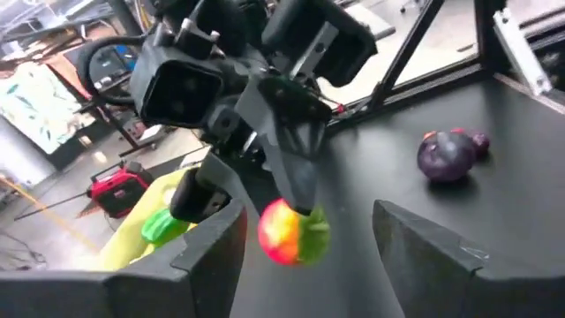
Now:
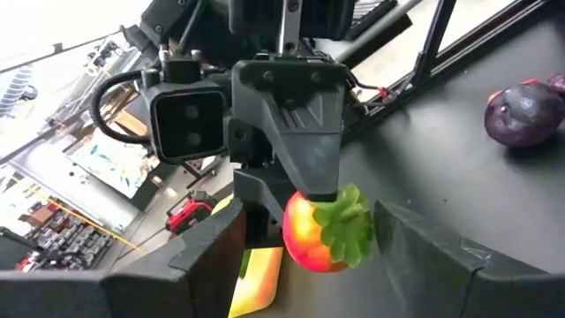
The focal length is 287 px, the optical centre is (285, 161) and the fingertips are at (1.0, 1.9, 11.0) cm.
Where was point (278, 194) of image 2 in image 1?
[248, 190]
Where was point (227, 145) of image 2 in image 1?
[210, 127]
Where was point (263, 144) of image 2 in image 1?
[240, 137]
